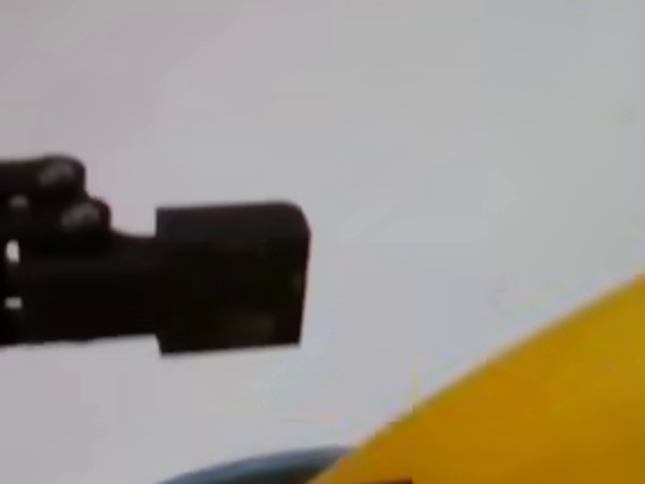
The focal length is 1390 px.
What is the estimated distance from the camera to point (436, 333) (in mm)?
425

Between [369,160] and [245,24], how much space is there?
0.118 meters

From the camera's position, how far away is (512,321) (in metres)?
0.417

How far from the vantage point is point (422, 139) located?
492 mm

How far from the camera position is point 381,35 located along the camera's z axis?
545 mm

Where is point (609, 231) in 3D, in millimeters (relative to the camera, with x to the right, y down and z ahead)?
(89, -3, 429)

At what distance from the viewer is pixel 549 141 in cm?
46.9

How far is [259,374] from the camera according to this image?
438 millimetres

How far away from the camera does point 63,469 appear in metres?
0.441

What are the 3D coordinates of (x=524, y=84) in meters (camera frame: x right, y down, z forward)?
(0.072, -0.057, 0.495)

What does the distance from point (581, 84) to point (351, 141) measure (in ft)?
0.280

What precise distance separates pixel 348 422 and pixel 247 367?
1.81 inches

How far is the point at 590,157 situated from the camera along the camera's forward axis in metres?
0.456

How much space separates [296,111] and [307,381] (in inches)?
5.33

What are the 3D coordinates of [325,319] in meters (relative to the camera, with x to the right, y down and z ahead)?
(0.001, 0.025, 0.446)

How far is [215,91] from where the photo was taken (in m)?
0.557

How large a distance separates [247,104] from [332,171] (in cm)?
6.3

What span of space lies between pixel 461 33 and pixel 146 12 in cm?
15.5
